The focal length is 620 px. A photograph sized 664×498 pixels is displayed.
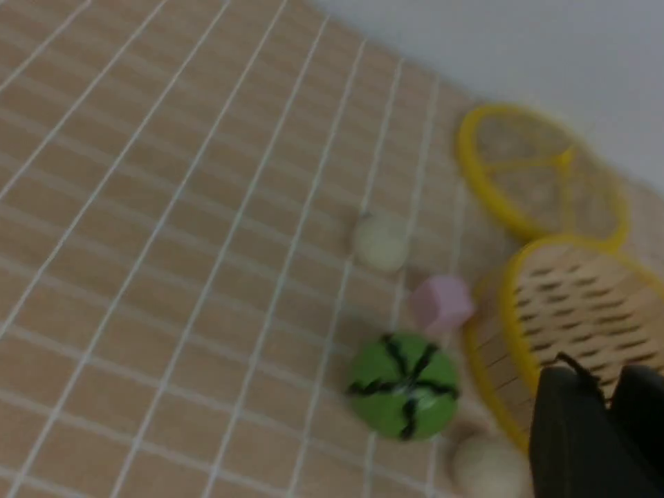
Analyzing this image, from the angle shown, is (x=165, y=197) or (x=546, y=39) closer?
(x=165, y=197)

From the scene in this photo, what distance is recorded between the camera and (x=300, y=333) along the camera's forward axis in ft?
1.490

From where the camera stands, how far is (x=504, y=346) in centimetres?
46.6

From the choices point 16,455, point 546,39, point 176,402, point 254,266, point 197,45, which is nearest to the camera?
point 16,455

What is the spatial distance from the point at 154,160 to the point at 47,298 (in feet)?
0.458

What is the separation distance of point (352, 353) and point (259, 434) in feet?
0.319

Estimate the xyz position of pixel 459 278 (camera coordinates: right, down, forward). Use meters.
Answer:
(0.114, 0.026, 0.551)

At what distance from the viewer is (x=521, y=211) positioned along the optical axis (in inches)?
23.86

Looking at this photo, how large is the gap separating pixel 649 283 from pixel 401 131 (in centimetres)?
27.4

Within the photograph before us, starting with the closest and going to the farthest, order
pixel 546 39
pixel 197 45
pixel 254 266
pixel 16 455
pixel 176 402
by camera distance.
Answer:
pixel 16 455 < pixel 176 402 < pixel 254 266 < pixel 197 45 < pixel 546 39

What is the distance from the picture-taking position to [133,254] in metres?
0.435

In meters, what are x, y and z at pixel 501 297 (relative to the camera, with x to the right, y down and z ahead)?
(0.132, 0.038, 0.484)

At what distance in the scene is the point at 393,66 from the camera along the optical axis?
26.78 inches

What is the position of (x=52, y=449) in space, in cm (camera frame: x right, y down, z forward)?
(-15.4, 11.1, 35.1)

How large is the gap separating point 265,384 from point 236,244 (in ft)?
0.369

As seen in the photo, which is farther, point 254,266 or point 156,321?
point 254,266

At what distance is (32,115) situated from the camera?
461 millimetres

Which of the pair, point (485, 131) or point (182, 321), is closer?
point (182, 321)

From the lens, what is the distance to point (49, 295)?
1.298 feet

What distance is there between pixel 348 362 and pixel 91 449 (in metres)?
0.180

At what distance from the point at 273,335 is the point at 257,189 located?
131 millimetres

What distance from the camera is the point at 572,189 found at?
65.9 centimetres

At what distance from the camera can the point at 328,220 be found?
52.5cm
